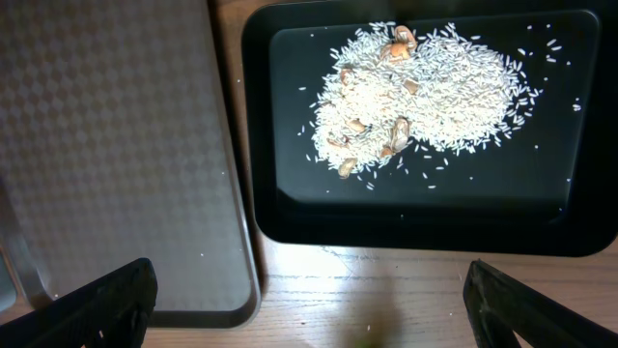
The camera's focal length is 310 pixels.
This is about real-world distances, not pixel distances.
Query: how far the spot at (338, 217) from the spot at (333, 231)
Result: In the real scene, the spot at (338, 217) and the spot at (333, 231) are separated by 0.015m, point to point.
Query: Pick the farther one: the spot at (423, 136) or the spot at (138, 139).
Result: Given the spot at (423, 136) and the spot at (138, 139), the farther one from the lens is the spot at (138, 139).
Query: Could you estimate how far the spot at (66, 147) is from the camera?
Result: The camera is separated from the spot at (66, 147) by 0.326m.
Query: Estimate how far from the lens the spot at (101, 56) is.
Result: The spot at (101, 56) appears at a camera distance of 0.294m.
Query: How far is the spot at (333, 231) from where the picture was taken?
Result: From where the picture was taken, the spot at (333, 231) is about 0.286m away.
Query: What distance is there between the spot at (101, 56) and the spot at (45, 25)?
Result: The direct distance between the spot at (101, 56) and the spot at (45, 25) works out to 0.062m.
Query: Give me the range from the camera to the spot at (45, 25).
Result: From the lens, the spot at (45, 25) is about 0.295m away.
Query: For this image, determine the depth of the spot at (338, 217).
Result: In camera coordinates, the spot at (338, 217) has a depth of 0.295m.
